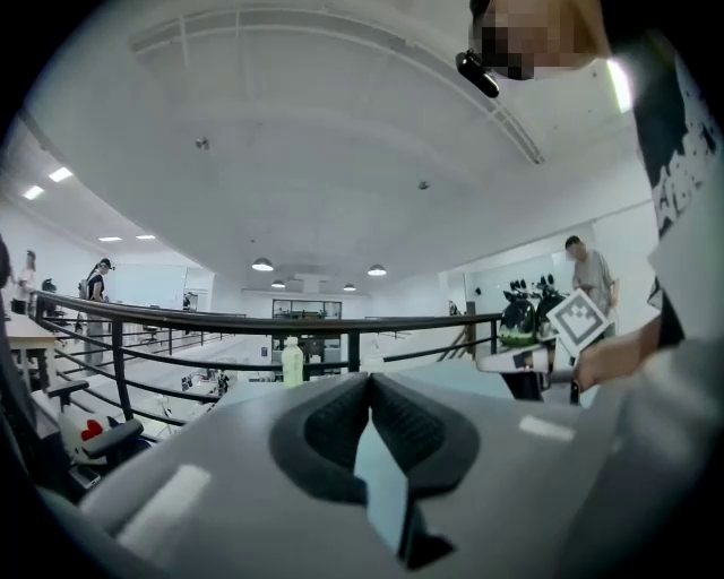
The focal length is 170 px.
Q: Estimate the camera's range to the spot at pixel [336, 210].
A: Judging by eye, the spot at pixel [336, 210] is 3.96 m from the camera.
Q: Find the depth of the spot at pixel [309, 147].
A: Looking through the camera, the spot at pixel [309, 147] is about 2.25 m away.
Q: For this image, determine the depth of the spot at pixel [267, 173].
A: Looking through the camera, the spot at pixel [267, 173] is about 2.62 m away.
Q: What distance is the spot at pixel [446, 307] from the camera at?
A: From where the picture was taken, the spot at pixel [446, 307] is about 4.42 m away.
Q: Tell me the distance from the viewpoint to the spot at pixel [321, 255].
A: The camera sees the spot at pixel [321, 255] at a depth of 6.26 m.
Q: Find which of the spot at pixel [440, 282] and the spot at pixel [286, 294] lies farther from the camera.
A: Of the two, the spot at pixel [440, 282] and the spot at pixel [286, 294], the farther is the spot at pixel [286, 294].
